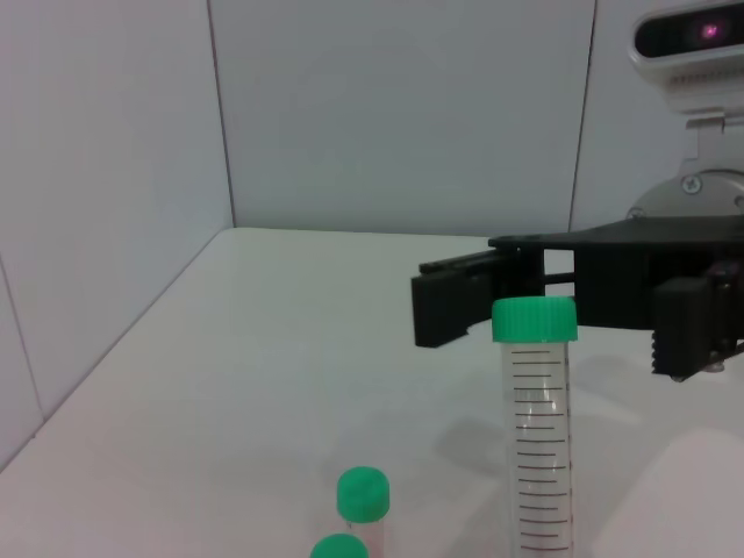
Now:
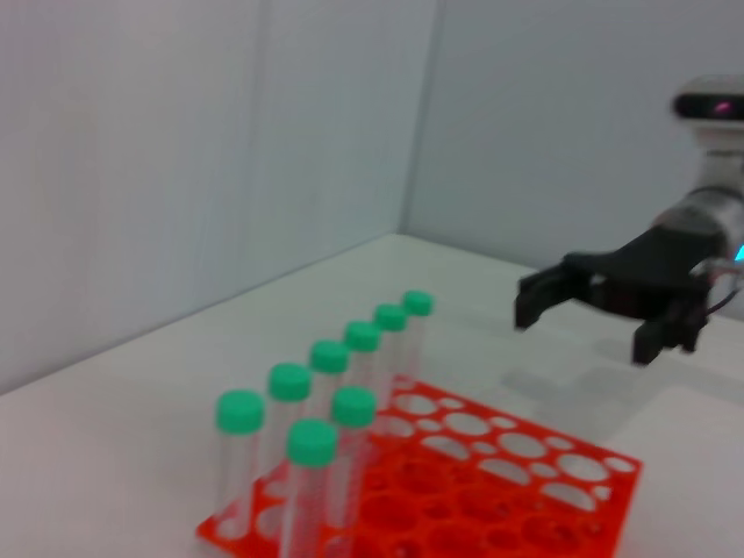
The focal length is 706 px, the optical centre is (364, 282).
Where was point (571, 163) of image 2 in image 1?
[424, 94]
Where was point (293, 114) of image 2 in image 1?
[39, 139]
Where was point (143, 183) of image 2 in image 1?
out of view
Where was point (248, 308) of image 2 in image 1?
[61, 442]
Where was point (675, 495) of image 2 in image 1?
out of view
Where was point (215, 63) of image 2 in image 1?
out of view
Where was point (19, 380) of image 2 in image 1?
out of view
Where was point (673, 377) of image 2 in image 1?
[621, 351]
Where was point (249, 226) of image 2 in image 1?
[23, 324]
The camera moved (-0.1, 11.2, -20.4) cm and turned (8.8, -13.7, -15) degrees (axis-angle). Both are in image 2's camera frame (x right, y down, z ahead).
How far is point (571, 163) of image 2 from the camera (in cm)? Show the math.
Match in image 1: (424, 94)
Lens distortion: small
Corrected for the turn = (424, 94) rotated by (-8.8, 13.7, 15) degrees = (630, 243)
Parallax in y = 243 − 163 = 80 px
Pixels from centre = 243 − 282 = -39 px
Depth = (focal length × move down − pixels from centre × move ahead) ÷ parallax = (706 × 11.2 − (-39) × (-20.4)) ÷ 80 = (7907.2 − 795.6) ÷ 80 = 7111.6 ÷ 80 = 88.9 cm
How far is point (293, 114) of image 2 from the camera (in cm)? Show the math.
Match in image 1: (39, 139)
Lens distortion: small
Corrected for the turn = (39, 139) rotated by (-8.8, 13.7, 15) degrees = (259, 204)
Parallax in y = 204 − 114 = 90 px
Pixels from centre = 204 − 282 = -78 px
Depth = (focal length × move down − pixels from centre × move ahead) ÷ parallax = (706 × 11.2 − (-78) × (-20.4)) ÷ 90 = (7907.2 − 1591.2) ÷ 90 = 6316 ÷ 90 = 70.2 cm
